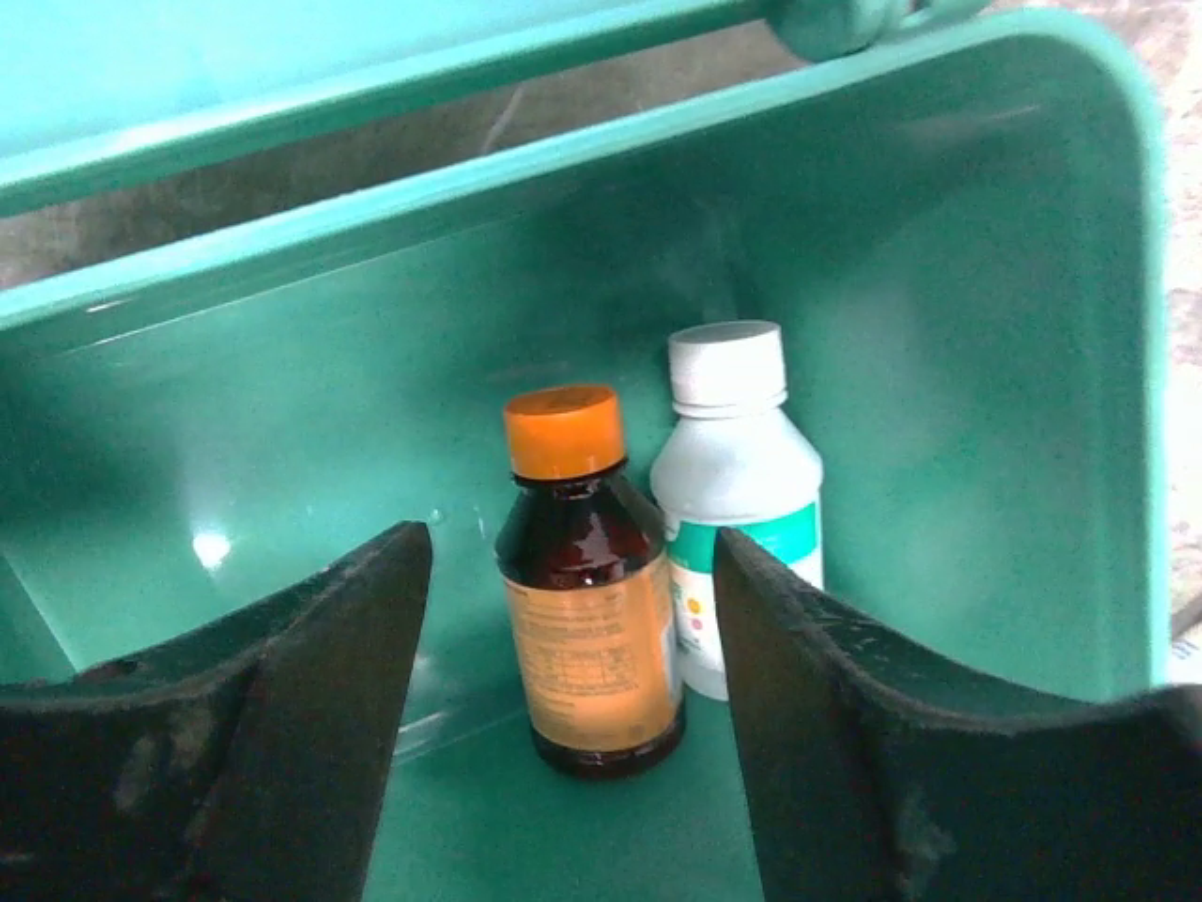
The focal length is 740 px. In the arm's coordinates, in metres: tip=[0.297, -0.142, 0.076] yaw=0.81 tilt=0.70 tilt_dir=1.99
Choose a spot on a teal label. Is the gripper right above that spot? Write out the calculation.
Teal label: pixel (791, 536)
Spot straight below the gripper: (569, 507)
Offset right in the picture ≈ 0.056 m
Offset up in the picture ≈ -0.011 m
Picture right, in the arm's axes = (cos(yaw), sin(yaw)) = (cos(0.81), sin(0.81)) = (0.689, 0.724)
Picture up, in the arm's axes = (-sin(yaw), cos(yaw)) = (-0.724, 0.689)
Move = offset right × picture right + offset up × picture up = 0.056 × (0.689, 0.724) + (-0.011) × (-0.724, 0.689) = (0.047, 0.033) m
Target = tip + move = (0.297, -0.142) + (0.047, 0.033) = (0.344, -0.109) m
Distance to move = √(0.047² + 0.033²) = 0.057 m
Lined up (within 0.02 m)? 0.057 ≥ 0.02, so no
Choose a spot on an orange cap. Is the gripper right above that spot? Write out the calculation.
Orange cap: pixel (566, 431)
Spot straight below the gripper: (569, 507)
Offset right in the picture ≈ -0.001 m
Offset up in the picture ≈ 0.018 m
Picture right, in the arm's axes = (cos(yaw), sin(yaw)) = (cos(0.81), sin(0.81)) = (0.689, 0.724)
Picture up, in the arm's axes = (-sin(yaw), cos(yaw)) = (-0.724, 0.689)
Move = offset right × picture right + offset up × picture up = -0.001 × (0.689, 0.724) + 0.018 × (-0.724, 0.689) = (-0.014, 0.012) m
Target = tip + move = (0.297, -0.142) + (-0.014, 0.012) = (0.283, -0.130) m
Distance to move = √((-0.014)² + 0.012²) = 0.018 m
Lined up (within 0.02 m)? 0.018 < 0.02, so yes
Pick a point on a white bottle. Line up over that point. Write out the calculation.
White bottle: pixel (737, 465)
Spot straight below the gripper: (569, 507)
Offset right in the picture ≈ 0.043 m
Offset up in the picture ≈ 0.007 m
Picture right, in the arm's axes = (cos(yaw), sin(yaw)) = (cos(0.81), sin(0.81)) = (0.689, 0.724)
Picture up, in the arm's axes = (-sin(yaw), cos(yaw)) = (-0.724, 0.689)
Move = offset right × picture right + offset up × picture up = 0.043 × (0.689, 0.724) + 0.007 × (-0.724, 0.689) = (0.025, 0.036) m
Target = tip + move = (0.297, -0.142) + (0.025, 0.036) = (0.322, -0.106) m
Distance to move = √(0.025² + 0.036²) = 0.044 m
Lined up before the move (within 0.02 m)? 0.044 ≥ 0.02, so no
